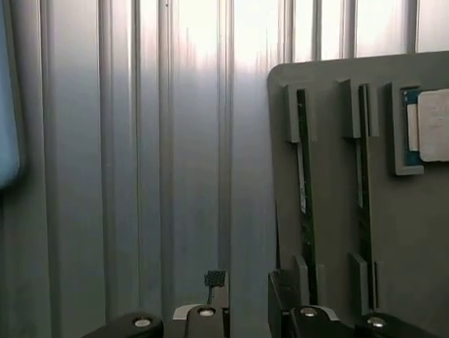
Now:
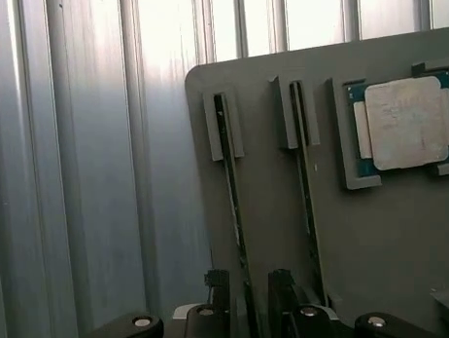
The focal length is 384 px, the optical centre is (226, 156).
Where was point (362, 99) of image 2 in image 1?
[415, 102]
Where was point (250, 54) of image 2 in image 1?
[322, 57]
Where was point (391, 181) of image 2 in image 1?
[432, 171]
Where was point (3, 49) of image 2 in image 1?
[120, 38]
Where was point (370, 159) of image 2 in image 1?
[417, 151]
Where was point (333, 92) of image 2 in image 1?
[392, 94]
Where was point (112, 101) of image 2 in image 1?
[206, 87]
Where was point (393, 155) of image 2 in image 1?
[436, 150]
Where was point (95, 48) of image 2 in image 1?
[195, 42]
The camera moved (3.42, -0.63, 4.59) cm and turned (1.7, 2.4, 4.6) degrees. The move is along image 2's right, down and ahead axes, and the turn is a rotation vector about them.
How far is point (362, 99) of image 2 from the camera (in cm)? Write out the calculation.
Same point in image 1: (415, 102)
Lens distortion: small
Corrected for the turn = (415, 102) rotated by (-1.7, -2.4, -4.6) degrees = (390, 101)
Parallax in x = 390 - 362 = 28 px
Pixels from centre = 390 - 226 = 164 px
Depth = (focal length * move right - pixels from centre * move ahead) / parallax = (384 * 3.42 - 164 * 4.59) / 28 = (1313.28 - 752.76) / 28 = 560.52 / 28 = 20.0 cm
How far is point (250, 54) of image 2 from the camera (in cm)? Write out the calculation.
Same point in image 1: (322, 57)
Lens distortion: small
Corrected for the turn = (322, 57) rotated by (-1.7, -2.4, -4.6) degrees = (297, 63)
Parallax in x = 297 - 250 = 47 px
Pixels from centre = 297 - 226 = 71 px
Depth = (focal length * move right - pixels from centre * move ahead) / parallax = (384 * 3.42 - 71 * 4.59) / 47 = (1313.28 - 325.89) / 47 = 987.39 / 47 = 21.0 cm
